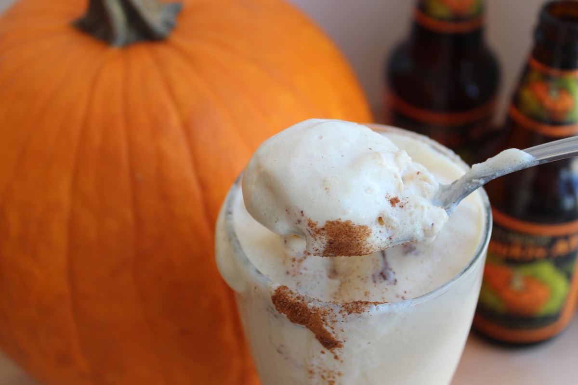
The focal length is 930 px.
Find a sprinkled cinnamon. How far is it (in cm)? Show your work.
Location: (306, 315)
Opposite edges: (275, 289), (342, 346)
Apparent size = √((342 − 275)² + (346 − 289)²) = 88 px
Physical size ≈ 2.5 cm
Depth = focal length × physical size ÷ apparent size = 930 × 2.5 ÷ 88 = 26.4 cm
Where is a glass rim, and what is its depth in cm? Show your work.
Location: (376, 305)
Opposite edges: (230, 245), (489, 222)
Apparent size = √((489 − 230)² + (245 − 222)²) = 260 px
Physical size ≈ 7.9 cm
Depth = focal length × physical size ÷ apparent size = 930 × 7.9 ÷ 260 = 28.3 cm
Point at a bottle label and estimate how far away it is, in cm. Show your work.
Location: (444, 123)
Opposite edges: (386, 112), (491, 133)
Apparent size = √((491 − 386)² + (133 − 112)²) = 107 px
Physical size ≈ 5.7 cm
Depth = focal length × physical size ÷ apparent size = 930 × 5.7 ÷ 107 = 49.5 cm
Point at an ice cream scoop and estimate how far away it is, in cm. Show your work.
Location: (341, 188)
Opposite edges: (245, 170), (445, 211)
Apparent size = √((445 − 245)² + (211 − 170)²) = 204 px
Physical size ≈ 5.8 cm
Depth = focal length × physical size ÷ apparent size = 930 × 5.8 ÷ 204 = 26.4 cm
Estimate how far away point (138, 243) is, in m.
0.355
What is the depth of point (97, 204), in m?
0.353
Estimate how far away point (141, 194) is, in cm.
35.2
